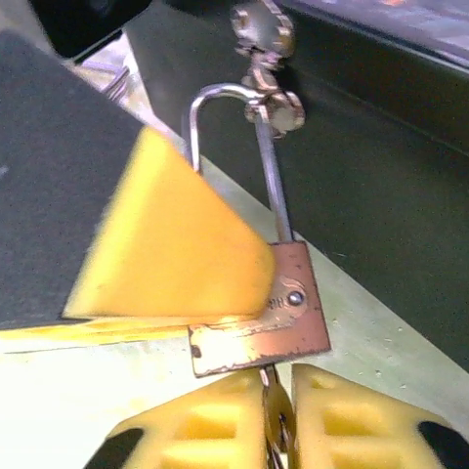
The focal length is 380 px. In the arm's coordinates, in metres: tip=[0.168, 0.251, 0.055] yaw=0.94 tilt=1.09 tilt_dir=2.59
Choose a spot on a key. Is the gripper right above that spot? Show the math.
Key: at (273, 399)
Going straight down, the gripper lands at: (280, 384)
Gap right in the image: about 0.001 m
Gap up in the image: about -0.007 m
Image right, in the arm's axes = (cos(yaw), sin(yaw)) = (cos(0.94), sin(0.94)) = (0.590, 0.808)
Image up, in the arm's axes = (-sin(yaw), cos(yaw)) = (-0.808, 0.590)
Move = gap right * image right + gap up * image up = 0.001 * (0.590, 0.808) + (-0.007) * (-0.808, 0.590) = (0.006, -0.003) m
New position = tip + move = (0.168, 0.251) + (0.006, -0.003) = (0.174, 0.248) m
Distance to move = sqrt(0.006^2 + (-0.003)^2) = 0.007 m
Lined up (within 0.02 m)? 0.007 < 0.02, so yes
